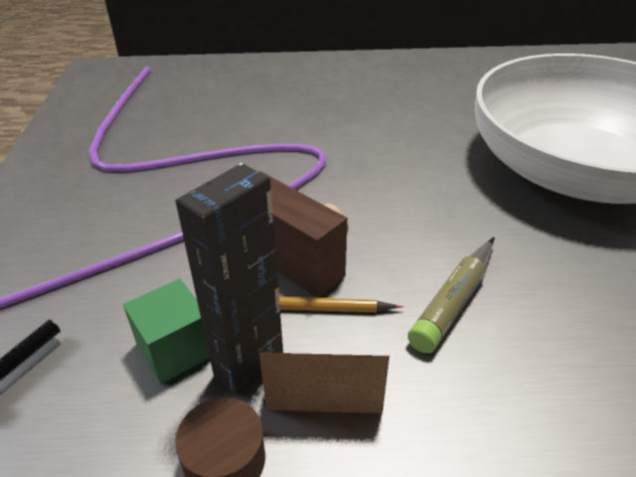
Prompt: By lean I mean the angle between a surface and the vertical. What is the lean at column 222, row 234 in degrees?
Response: 0 deg

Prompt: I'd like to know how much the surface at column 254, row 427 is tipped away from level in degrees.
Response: 0 deg

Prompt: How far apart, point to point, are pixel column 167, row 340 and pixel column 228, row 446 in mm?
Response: 64mm

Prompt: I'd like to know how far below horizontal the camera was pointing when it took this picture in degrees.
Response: 41 deg

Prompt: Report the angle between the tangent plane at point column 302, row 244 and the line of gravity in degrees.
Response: 0 deg

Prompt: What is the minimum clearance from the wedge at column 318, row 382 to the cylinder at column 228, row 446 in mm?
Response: 12mm

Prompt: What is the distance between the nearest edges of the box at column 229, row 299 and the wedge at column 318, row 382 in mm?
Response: 3mm

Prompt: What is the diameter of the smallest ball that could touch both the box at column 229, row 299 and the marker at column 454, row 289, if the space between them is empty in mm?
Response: 68mm

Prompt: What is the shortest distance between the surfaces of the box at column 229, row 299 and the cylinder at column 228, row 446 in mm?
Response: 16mm

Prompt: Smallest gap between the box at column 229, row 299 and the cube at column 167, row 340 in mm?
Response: 10mm

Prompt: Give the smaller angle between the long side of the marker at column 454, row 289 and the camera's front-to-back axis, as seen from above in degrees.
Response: 35 deg

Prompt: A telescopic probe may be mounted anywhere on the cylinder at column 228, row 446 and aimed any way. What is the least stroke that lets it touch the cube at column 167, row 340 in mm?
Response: 37mm

